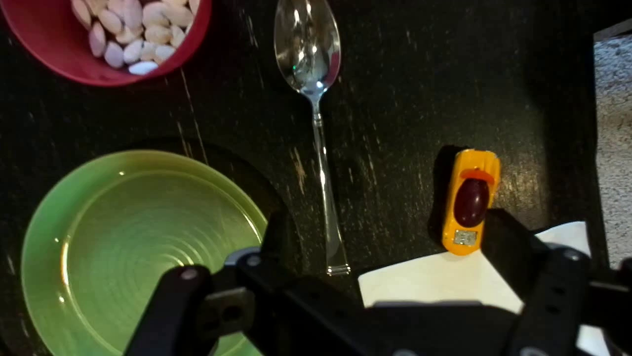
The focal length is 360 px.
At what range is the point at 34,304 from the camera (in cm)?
26.5

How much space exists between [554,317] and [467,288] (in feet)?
0.63

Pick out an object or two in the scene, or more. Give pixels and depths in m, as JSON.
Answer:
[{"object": "green dish", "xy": [148, 222], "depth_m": 0.266}, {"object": "red bowl", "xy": [54, 54], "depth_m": 0.219}, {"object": "spoon", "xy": [320, 143], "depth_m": 0.251}, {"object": "white paper", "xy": [419, 282], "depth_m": 0.262}]

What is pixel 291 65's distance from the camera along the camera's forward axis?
23.3cm

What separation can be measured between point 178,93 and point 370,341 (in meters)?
0.23

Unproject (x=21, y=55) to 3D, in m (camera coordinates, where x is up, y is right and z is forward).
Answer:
(0.088, -0.209, 0.256)

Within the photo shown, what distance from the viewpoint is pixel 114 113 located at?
0.26 metres

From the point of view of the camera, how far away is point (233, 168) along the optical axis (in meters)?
0.26

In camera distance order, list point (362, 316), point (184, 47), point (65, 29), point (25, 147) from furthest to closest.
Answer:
point (25, 147), point (65, 29), point (184, 47), point (362, 316)

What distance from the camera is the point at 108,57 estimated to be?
24.6 cm

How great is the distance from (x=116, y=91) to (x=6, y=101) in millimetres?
82

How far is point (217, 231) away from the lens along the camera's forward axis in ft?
0.87

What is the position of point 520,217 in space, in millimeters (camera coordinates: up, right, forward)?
(-26, 141, 252)

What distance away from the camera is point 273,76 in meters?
0.25

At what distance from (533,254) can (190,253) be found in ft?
0.73

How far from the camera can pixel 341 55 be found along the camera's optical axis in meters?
0.24

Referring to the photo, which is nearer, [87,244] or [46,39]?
[46,39]

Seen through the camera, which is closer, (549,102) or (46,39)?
(46,39)
